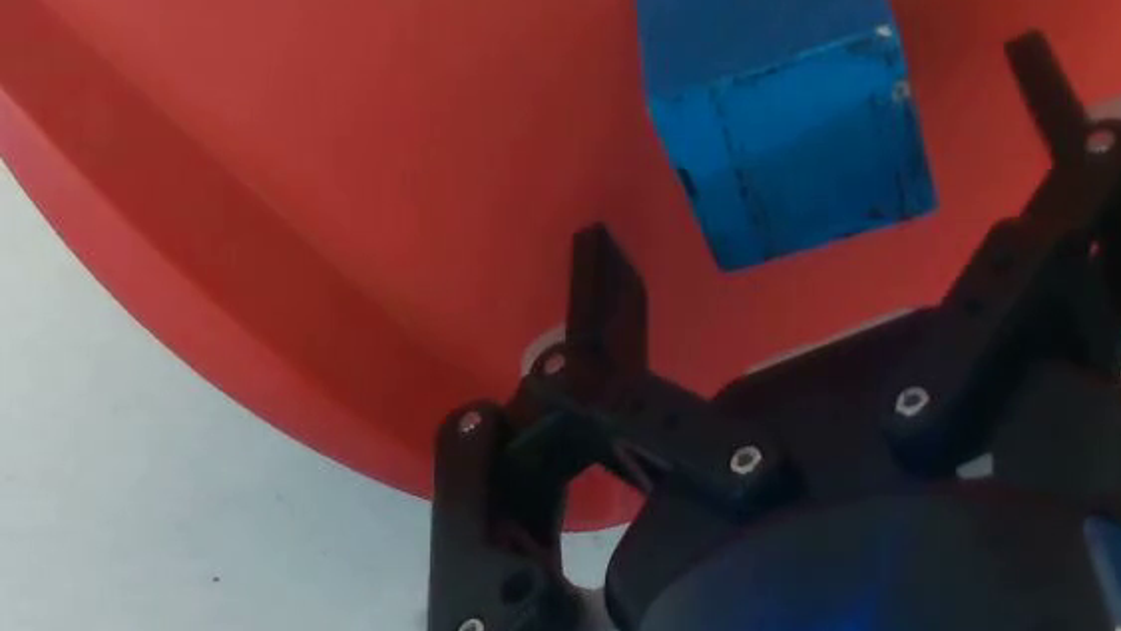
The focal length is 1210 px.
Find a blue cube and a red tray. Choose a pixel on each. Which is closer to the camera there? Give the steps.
Blue cube: pixel (771, 48), depth ≈ 22.6 cm
Red tray: pixel (321, 102), depth ≈ 29.0 cm
Comparison: 22.6 < 29.0
Answer: blue cube
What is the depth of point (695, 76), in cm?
22.9
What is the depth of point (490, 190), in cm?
31.1
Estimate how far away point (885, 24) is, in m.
0.218
